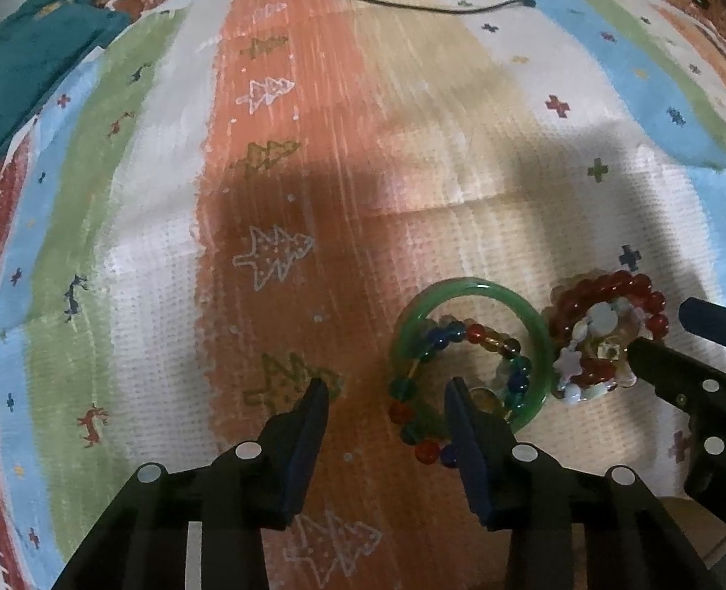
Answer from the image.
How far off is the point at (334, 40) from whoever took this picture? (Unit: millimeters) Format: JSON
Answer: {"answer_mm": 213}
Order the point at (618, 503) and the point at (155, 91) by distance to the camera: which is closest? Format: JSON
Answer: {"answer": "point at (618, 503)"}
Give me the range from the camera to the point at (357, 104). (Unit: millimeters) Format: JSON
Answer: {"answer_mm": 189}
